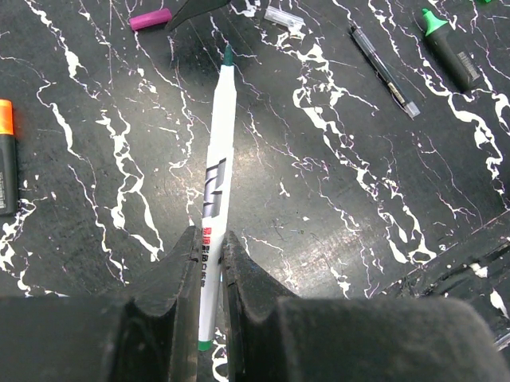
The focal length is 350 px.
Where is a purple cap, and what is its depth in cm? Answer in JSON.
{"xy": [156, 17], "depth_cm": 34.5}
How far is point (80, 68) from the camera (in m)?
0.340
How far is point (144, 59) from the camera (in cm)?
34.7
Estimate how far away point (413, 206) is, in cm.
34.5
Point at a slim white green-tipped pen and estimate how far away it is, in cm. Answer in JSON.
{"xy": [219, 151], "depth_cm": 12.9}
